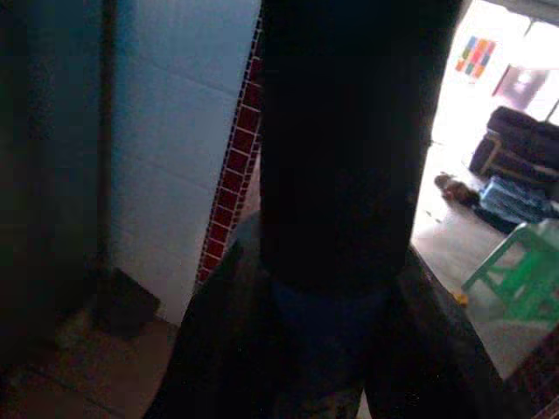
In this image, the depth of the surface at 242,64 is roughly 705 mm.
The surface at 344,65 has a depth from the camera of 61 mm.
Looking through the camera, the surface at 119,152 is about 883 mm away.
